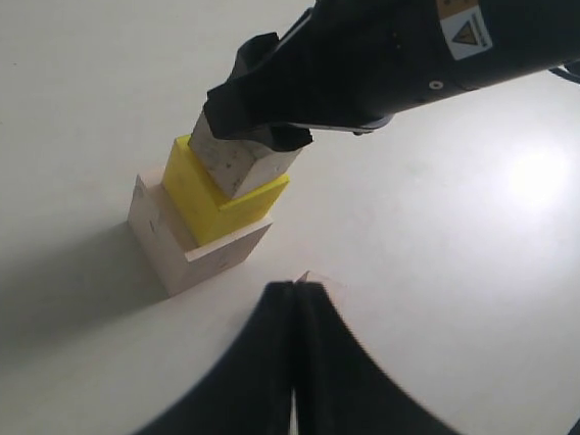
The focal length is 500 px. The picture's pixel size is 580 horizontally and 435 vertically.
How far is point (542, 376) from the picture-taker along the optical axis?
52.8 cm

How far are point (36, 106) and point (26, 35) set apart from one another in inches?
3.58

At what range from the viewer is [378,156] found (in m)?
0.593

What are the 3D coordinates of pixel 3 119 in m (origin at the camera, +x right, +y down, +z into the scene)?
(-0.255, -0.087, 0.450)

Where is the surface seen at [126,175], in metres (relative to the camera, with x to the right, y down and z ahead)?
(-0.152, -0.039, 0.467)

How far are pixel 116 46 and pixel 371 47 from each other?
41.3 centimetres

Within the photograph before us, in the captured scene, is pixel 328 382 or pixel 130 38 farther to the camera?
pixel 130 38

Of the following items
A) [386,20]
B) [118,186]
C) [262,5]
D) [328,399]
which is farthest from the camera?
[262,5]

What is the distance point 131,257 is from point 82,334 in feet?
0.233

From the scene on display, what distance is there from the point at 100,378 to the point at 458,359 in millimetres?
326

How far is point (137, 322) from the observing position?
411mm

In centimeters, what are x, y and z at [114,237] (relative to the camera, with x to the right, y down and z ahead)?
(-15.0, 1.7, 43.6)

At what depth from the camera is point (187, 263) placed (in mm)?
370

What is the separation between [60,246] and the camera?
41.7 cm

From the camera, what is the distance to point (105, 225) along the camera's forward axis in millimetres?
438

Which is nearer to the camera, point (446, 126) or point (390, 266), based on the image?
point (390, 266)

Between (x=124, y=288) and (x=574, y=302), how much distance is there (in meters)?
0.498

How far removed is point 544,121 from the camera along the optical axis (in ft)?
2.471

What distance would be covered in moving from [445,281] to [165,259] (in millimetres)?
300

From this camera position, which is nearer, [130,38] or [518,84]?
[130,38]

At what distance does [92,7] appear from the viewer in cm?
54.7

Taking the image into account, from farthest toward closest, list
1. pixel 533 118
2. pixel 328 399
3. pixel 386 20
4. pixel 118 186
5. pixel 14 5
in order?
1. pixel 533 118
2. pixel 14 5
3. pixel 118 186
4. pixel 386 20
5. pixel 328 399

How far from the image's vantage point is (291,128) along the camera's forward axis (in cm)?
27.2
